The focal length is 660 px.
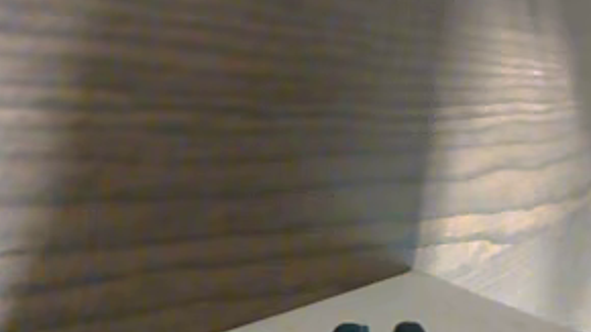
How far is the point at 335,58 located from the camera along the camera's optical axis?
0.794ft

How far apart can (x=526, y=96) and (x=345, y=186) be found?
0.541 ft

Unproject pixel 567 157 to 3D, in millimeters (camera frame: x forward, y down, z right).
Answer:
(449, -6, 192)

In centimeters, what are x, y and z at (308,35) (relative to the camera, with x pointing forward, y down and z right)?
(22.9, -4.5, 0.5)

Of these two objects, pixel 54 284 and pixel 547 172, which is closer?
pixel 54 284

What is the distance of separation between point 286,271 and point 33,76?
0.396 feet

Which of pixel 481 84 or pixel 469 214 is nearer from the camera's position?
pixel 481 84

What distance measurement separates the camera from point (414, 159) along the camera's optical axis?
0.299 m

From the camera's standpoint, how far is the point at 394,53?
0.268 meters

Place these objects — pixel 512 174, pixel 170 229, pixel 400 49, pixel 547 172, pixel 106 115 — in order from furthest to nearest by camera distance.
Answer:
pixel 547 172 → pixel 512 174 → pixel 400 49 → pixel 170 229 → pixel 106 115

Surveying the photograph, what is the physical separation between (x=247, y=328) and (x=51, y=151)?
100mm

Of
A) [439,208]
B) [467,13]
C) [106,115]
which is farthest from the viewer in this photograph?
[439,208]

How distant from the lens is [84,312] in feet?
0.629

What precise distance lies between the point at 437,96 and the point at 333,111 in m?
0.073

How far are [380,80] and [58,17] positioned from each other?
0.136 m

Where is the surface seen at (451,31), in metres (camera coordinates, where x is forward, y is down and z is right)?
(0.296, -0.062, 0.072)

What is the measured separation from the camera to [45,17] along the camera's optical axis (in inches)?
6.41

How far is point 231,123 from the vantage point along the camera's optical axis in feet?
0.699

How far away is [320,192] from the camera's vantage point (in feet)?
0.834

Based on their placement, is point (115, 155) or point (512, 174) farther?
point (512, 174)

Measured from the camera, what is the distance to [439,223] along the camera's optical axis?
1.078ft

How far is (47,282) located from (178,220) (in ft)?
0.134

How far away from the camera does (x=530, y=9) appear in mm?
353
